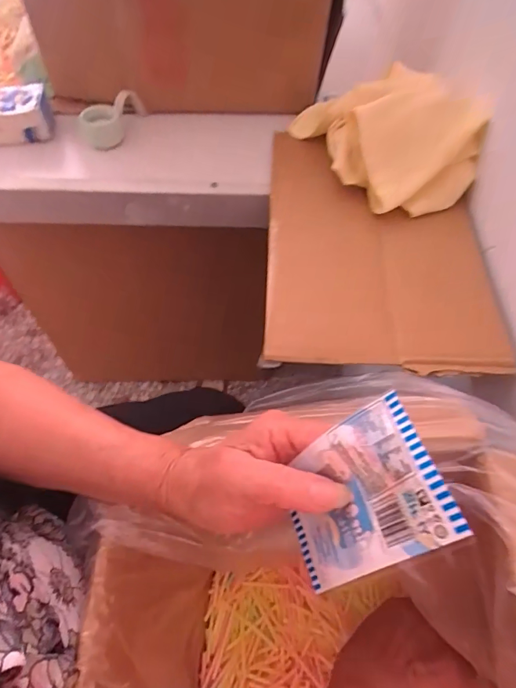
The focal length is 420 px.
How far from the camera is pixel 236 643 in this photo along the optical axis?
39.6 centimetres

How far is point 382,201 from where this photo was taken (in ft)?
1.559

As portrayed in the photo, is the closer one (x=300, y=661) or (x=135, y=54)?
(x=300, y=661)

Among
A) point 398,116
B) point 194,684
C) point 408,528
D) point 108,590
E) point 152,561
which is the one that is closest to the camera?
point 408,528

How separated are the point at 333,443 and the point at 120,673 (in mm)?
207

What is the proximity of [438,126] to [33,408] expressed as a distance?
19.60 inches

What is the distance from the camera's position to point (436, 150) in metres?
0.474

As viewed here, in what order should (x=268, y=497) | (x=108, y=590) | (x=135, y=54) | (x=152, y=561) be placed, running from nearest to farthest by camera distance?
1. (x=268, y=497)
2. (x=108, y=590)
3. (x=152, y=561)
4. (x=135, y=54)

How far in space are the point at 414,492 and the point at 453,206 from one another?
41.1cm

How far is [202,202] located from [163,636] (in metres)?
0.453

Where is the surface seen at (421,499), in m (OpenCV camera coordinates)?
(0.068, 0.065, 0.174)

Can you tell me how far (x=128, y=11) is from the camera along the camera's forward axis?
1.545 ft

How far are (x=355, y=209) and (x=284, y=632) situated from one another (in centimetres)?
44.9

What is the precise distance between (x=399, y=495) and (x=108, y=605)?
0.695 ft

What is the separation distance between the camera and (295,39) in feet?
1.406

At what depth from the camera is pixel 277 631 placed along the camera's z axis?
1.301 ft

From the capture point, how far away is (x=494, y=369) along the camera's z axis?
0.385 m

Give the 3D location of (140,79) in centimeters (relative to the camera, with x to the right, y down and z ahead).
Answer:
(-15.9, -35.9, 56.6)

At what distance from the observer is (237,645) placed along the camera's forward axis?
394mm

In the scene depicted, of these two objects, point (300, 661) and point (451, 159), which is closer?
point (300, 661)

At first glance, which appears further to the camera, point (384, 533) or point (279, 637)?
point (279, 637)

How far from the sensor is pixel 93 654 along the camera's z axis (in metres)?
0.256

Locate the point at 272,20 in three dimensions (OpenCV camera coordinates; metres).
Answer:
(0.013, -0.286, 0.370)
